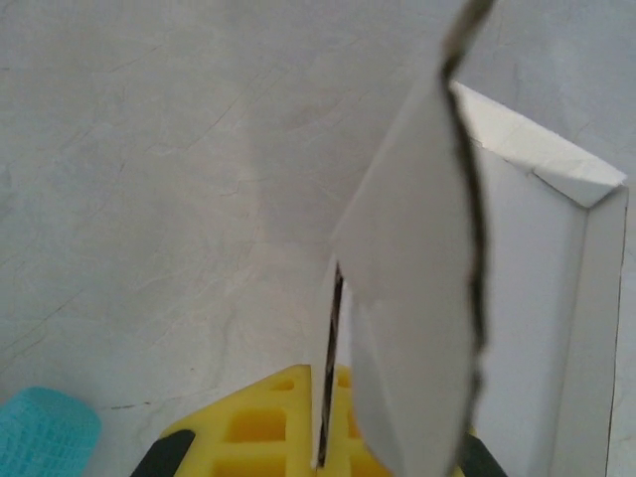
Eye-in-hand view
1. Compute the depth of pixel 603,295 in camera coordinates. In inches, please. Format: JSON
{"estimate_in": 9.4}
2. Tell me the distance from the viewpoint to pixel 522,191. In inches, please. Format: JSON
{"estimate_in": 10.2}
3. Can you tell if pixel 580,391 is more than 5 in away from the camera? Format: JSON
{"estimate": true}
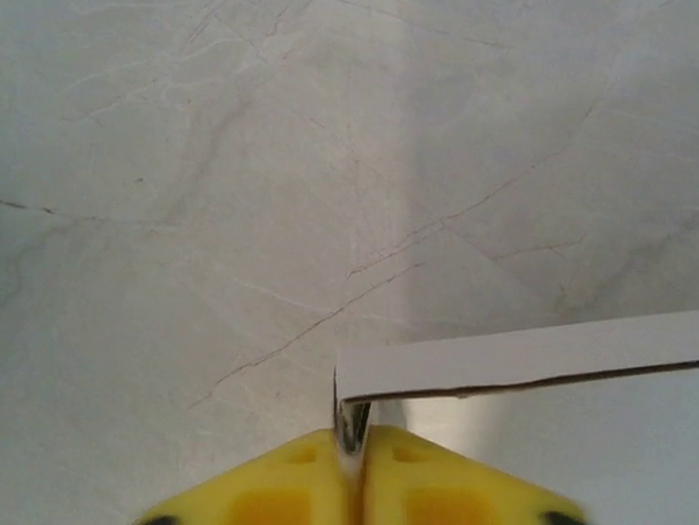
4. Compute the depth of pixel 373,271 in camera coordinates. In inches, please. Format: JSON
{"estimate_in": 5.8}
5. Tell me the distance from the viewpoint to pixel 72,253. In inches, please. Format: JSON
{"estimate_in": 5.5}
6. Can you tell if pixel 514,278 is more than 3 in away from the camera? Format: JSON
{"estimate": true}
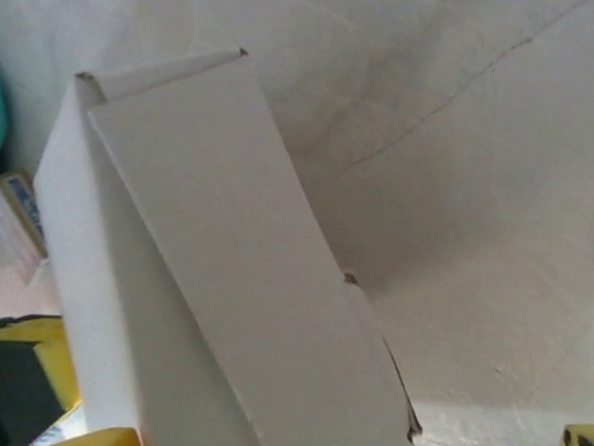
7. Compute the depth of pixel 155,207 in camera coordinates. In inches, please. Format: JSON
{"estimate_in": 3.3}
8. Tell me the distance from the viewpoint to pixel 393,179. In inches, please. Format: JSON
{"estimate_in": 5.5}
9. Can you tell if pixel 470,118 is more than 10 in away from the camera? Format: JSON
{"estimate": false}
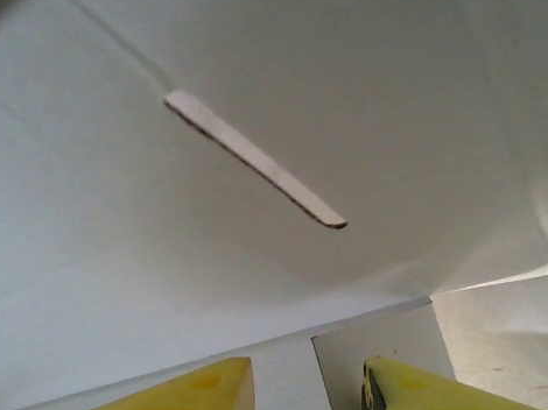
10. Compute the depth of pixel 547,369 in camera coordinates. In inches, please. Format: JSON
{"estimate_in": 4.1}
11. Tell me the distance from the viewpoint to pixel 181,396. In inches, please. Format: JSON
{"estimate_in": 2.9}
12. Can you tell if pixel 440,303 is more than 1.9 in away from the camera? Format: JSON
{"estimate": true}
